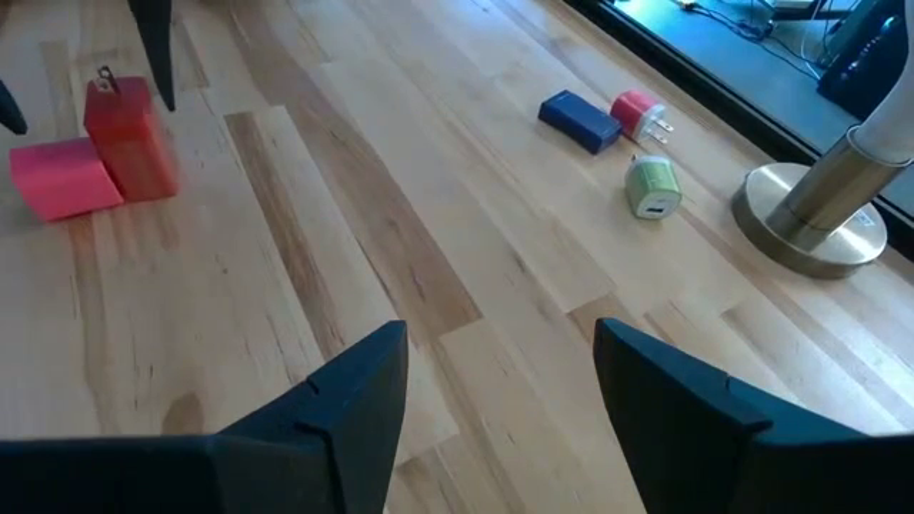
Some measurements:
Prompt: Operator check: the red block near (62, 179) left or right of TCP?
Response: Left for the red block near (62, 179).

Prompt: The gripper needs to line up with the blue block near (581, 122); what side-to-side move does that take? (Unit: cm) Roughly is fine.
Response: I'd say 8 centimetres to the right.

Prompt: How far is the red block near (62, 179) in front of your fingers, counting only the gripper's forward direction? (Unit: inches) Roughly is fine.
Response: 6 inches or so.

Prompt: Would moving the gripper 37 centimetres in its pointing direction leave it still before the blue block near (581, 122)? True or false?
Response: false

